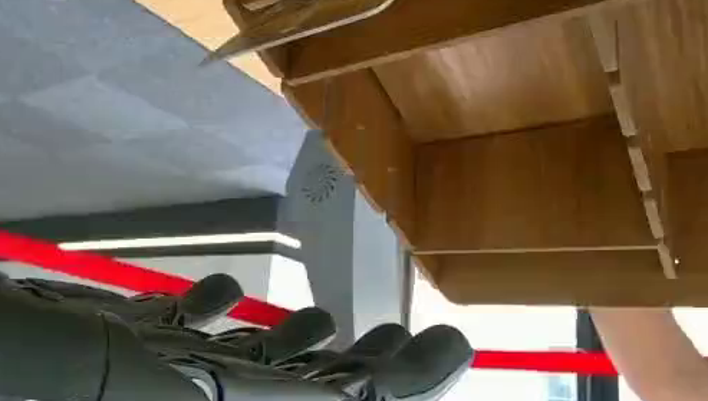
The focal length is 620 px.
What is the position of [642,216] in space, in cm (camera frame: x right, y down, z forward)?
(10.3, 0.5, 23.1)

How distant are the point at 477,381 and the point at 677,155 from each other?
3681 mm

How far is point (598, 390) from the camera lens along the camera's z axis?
10.519 feet

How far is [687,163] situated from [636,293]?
55 mm

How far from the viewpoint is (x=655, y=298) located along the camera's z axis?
24.4 cm

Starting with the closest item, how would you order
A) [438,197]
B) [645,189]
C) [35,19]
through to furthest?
[645,189] → [438,197] → [35,19]

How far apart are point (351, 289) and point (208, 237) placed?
234.0cm

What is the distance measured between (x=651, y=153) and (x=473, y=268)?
3.79 inches

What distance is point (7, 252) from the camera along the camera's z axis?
772 mm

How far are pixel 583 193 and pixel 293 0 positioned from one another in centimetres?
13.7

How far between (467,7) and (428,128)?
0.105 metres

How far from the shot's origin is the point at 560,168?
0.253 meters

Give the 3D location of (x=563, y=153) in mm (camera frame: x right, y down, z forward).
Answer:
(83, -19, 255)

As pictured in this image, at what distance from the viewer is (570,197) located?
0.813 ft

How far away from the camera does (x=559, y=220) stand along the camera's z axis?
0.247 metres

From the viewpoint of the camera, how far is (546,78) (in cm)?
24.2

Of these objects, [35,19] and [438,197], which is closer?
[438,197]

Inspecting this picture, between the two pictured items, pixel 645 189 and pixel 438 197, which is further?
pixel 438 197

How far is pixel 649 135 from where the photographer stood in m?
0.215

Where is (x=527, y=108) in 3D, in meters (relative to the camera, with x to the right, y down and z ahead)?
(0.070, -0.038, 0.257)

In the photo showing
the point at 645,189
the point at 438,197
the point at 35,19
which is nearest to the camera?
the point at 645,189

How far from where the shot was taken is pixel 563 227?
24.5 cm
